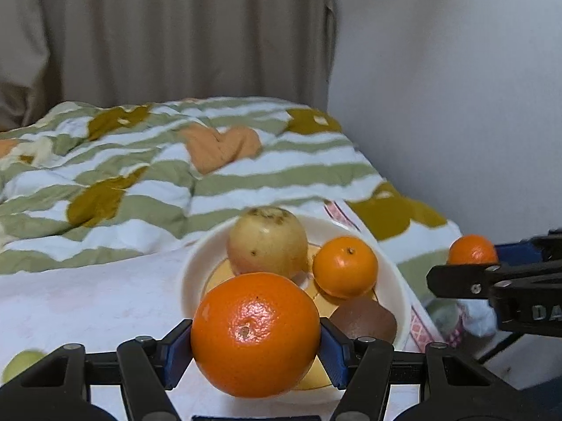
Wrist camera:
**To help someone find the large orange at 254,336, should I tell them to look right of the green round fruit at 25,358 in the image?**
Yes

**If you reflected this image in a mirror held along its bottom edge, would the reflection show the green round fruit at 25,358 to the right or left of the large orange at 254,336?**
Left

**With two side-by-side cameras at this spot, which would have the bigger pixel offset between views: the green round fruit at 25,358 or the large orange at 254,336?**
The large orange

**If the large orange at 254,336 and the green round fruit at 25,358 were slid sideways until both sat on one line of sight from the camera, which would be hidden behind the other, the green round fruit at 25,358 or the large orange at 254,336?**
The green round fruit

